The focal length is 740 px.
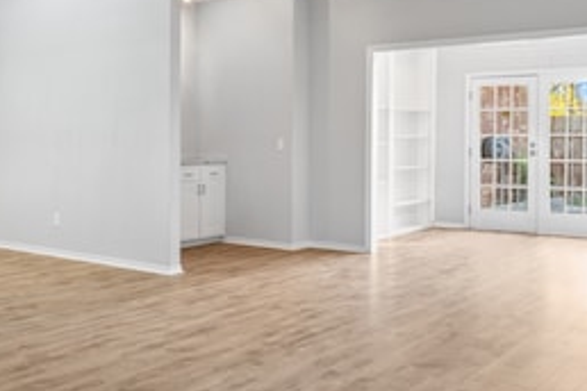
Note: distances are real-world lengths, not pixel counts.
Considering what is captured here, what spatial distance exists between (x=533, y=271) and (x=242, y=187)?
3.26m

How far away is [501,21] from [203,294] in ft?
11.8

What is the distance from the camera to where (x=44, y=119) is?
294 inches

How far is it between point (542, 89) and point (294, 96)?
3232mm

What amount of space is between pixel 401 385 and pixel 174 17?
400 centimetres

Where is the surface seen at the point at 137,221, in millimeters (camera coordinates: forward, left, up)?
(6618, 1379, -223)

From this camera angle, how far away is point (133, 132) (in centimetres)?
662

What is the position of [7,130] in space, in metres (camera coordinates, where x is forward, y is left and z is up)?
(7.83, 2.99, 0.69)

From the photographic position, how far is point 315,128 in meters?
7.84

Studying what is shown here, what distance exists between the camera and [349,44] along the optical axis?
24.7ft

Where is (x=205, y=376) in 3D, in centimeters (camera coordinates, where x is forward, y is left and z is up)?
(364, 42, -87)

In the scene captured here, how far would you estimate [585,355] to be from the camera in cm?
389

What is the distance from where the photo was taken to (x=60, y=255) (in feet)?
24.0

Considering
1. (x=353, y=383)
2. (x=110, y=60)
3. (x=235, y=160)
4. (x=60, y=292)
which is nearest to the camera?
(x=353, y=383)

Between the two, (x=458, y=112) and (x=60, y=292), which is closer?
(x=60, y=292)

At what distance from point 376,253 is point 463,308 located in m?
2.48

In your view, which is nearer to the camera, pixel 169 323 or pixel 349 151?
pixel 169 323

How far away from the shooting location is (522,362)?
380cm

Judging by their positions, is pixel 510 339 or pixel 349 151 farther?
pixel 349 151

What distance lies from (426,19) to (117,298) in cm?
390

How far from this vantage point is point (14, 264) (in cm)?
688

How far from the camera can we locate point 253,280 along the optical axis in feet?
19.8

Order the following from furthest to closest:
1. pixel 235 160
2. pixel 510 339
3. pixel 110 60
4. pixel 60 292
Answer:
pixel 235 160
pixel 110 60
pixel 60 292
pixel 510 339
